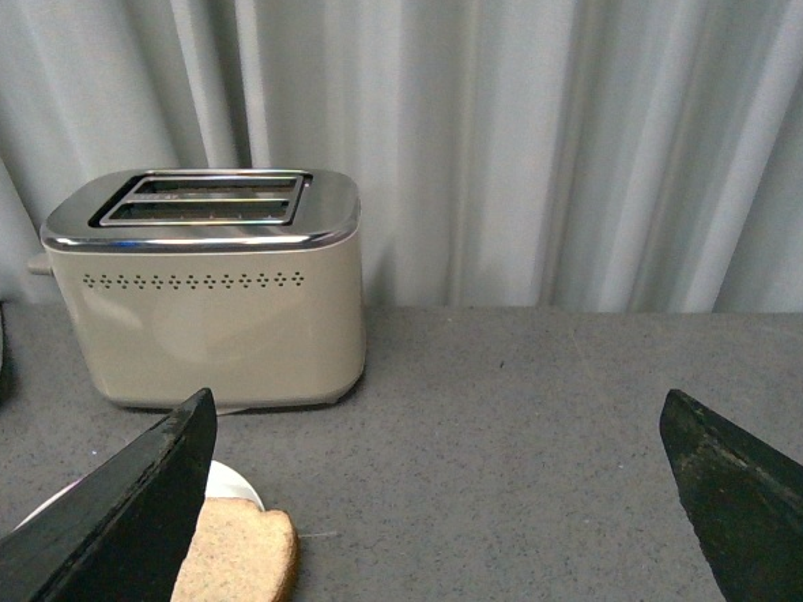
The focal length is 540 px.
> If this photo were flipped top-to-bottom, on which side would the toaster appear, right or left?
Left
> To lose sight of the toaster as quickly as possible by panning, which way should the camera go, right or left?
Right
